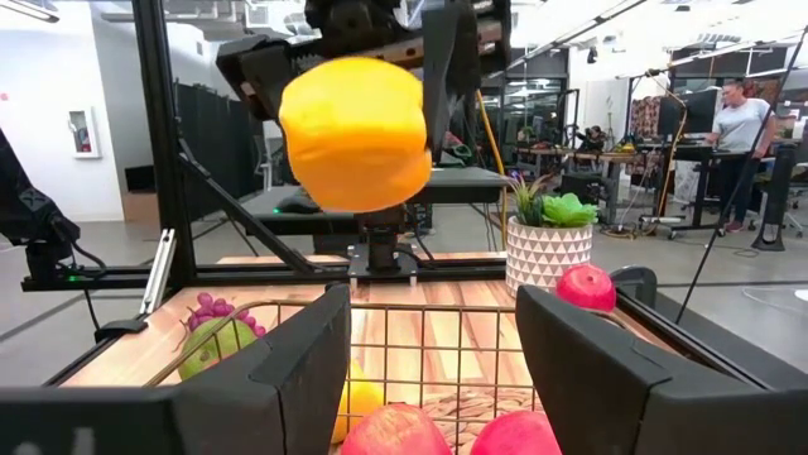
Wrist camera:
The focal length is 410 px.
TCP aim correction toward the yellow pepper at (356, 133)	3.2 cm left, then 3.1 cm up.
fingertip approach distance the yellow pepper at (356, 133)	9.2 cm.
